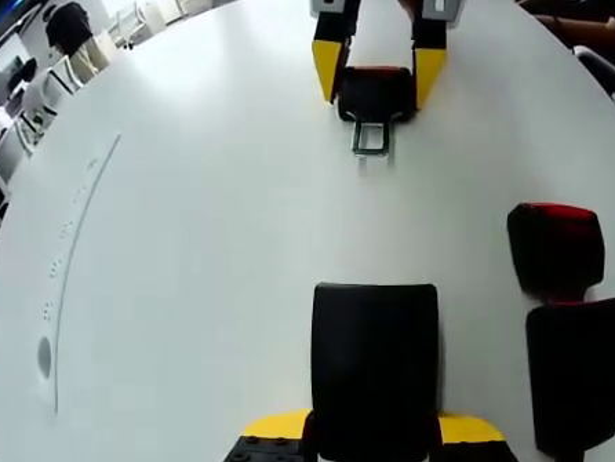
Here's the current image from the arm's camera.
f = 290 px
### How much farther off is the spot at pixel column 286, row 199 than the spot at pixel column 443, row 335?
About 2.2 inches.

### Depth of the spot at pixel column 484, row 430 from the viewer?
About 2.5 inches.

### Need depth of the spot at pixel column 415, row 277 from the camera.
About 5.4 inches.

### Depth estimate for the spot at pixel column 290, row 334, please.
About 5.5 inches.

### Tell me the distance from the viewpoint to the spot at pixel column 224, row 308.
About 6.1 inches.

### How far off is the spot at pixel column 159, row 363 from whoever took this picture?
About 5.9 inches.

### Estimate how far the spot at pixel column 443, row 335 lies from the spot at pixel column 290, row 334 in the physical scene.
About 3.0 inches.

### I'm wondering how far the spot at pixel column 224, row 308 is from the spot at pixel column 286, row 199.
About 2.9 inches.

